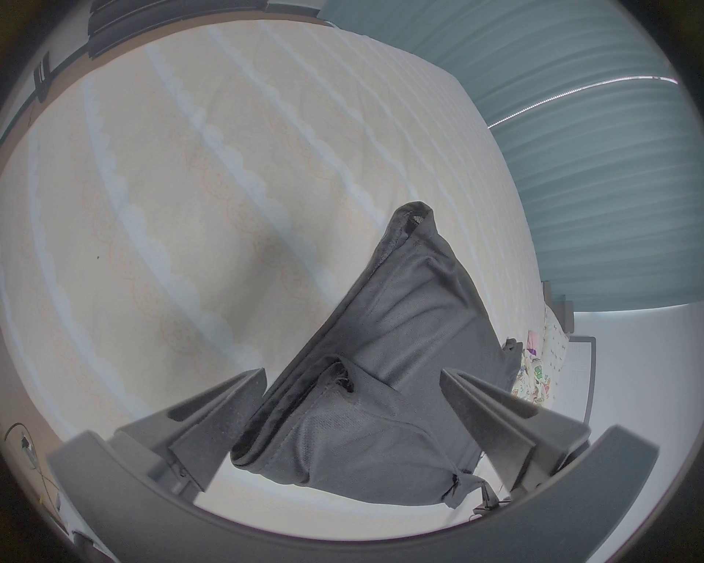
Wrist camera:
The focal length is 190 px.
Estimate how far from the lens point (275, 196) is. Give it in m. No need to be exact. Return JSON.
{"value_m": 0.12}

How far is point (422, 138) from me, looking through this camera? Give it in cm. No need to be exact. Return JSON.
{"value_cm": 25}

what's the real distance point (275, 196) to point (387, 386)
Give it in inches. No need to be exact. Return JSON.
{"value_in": 7}

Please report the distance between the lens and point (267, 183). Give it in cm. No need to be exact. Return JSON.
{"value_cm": 12}

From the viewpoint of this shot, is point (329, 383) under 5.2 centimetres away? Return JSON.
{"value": false}

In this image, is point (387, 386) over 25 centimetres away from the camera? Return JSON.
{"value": false}

